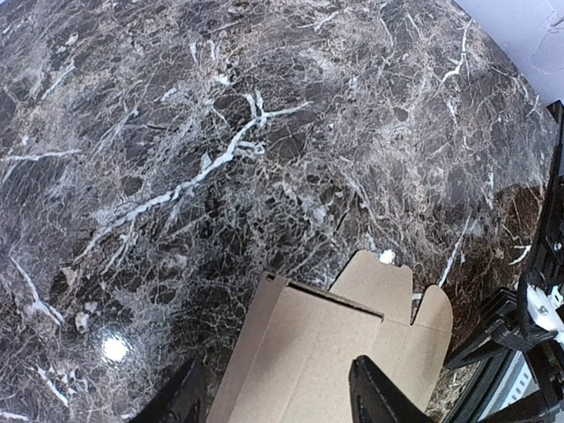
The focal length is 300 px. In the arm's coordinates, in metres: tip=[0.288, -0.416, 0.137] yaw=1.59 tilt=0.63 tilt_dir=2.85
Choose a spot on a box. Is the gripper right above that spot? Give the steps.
Box: pixel (302, 337)
Going straight down, the gripper lands at: (266, 351)
Gap right in the image ≈ 0.015 m
Gap up in the image ≈ 0.006 m
Image right, in the arm's axes = (cos(yaw), sin(yaw)) = (cos(1.59), sin(1.59)) = (-0.019, 1.000)
Image up, in the arm's axes = (-sin(yaw), cos(yaw)) = (-1.000, -0.019)
Move = gap right × image right + gap up × image up = 0.015 × (-0.019, 1.000) + 0.006 × (-1.000, -0.019) = (-0.006, 0.015) m
New position = tip + move = (0.288, -0.416) + (-0.006, 0.015) = (0.282, -0.401) m
Distance to move = √((-0.006)² + 0.015²) = 0.016 m
Lined up (within 0.02 m)? 0.016 < 0.02, so yes
